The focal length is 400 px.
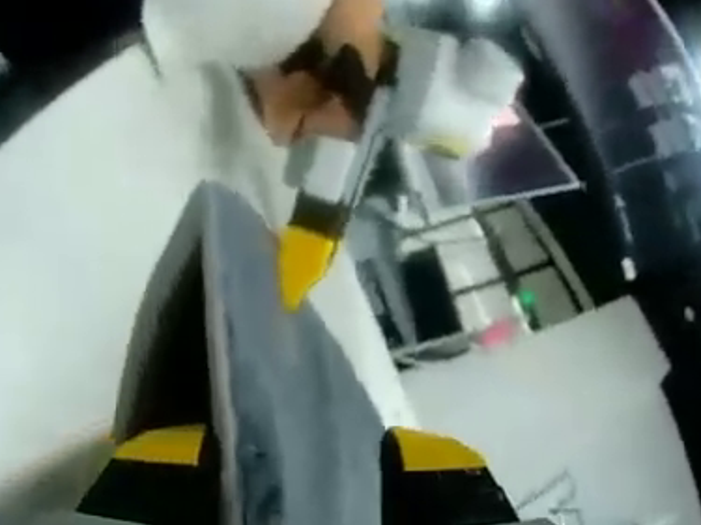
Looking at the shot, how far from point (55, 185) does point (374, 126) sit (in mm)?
165

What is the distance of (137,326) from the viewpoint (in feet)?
0.373

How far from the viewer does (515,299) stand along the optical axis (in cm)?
384.4

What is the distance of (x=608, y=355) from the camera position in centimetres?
248.0

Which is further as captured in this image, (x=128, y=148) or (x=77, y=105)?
(x=128, y=148)

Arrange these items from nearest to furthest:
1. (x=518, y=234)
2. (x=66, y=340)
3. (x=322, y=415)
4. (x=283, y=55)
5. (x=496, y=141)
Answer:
1. (x=66, y=340)
2. (x=283, y=55)
3. (x=322, y=415)
4. (x=496, y=141)
5. (x=518, y=234)

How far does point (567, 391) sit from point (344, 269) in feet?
8.752

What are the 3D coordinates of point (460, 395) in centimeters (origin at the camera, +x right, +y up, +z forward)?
(82.8, -96.5, 272.3)

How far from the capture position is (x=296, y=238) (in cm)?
20.6

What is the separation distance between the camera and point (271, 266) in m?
0.211

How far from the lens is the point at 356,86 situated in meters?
0.189

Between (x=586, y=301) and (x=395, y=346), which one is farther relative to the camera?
(x=586, y=301)

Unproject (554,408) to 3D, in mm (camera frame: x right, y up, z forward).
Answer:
(1491, -1035, 2443)

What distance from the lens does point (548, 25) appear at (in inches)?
21.50

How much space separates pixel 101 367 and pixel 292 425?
102 mm

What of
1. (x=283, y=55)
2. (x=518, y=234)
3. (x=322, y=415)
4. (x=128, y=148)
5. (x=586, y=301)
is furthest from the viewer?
(x=518, y=234)

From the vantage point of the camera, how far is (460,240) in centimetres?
449.7

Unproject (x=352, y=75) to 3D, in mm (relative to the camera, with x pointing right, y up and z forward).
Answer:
(3, 94, 186)

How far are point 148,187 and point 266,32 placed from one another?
99mm

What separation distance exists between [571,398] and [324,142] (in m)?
2.961

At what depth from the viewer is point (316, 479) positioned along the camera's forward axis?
0.588 ft

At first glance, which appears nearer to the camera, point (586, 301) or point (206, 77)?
point (206, 77)

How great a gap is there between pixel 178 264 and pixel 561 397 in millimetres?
2994
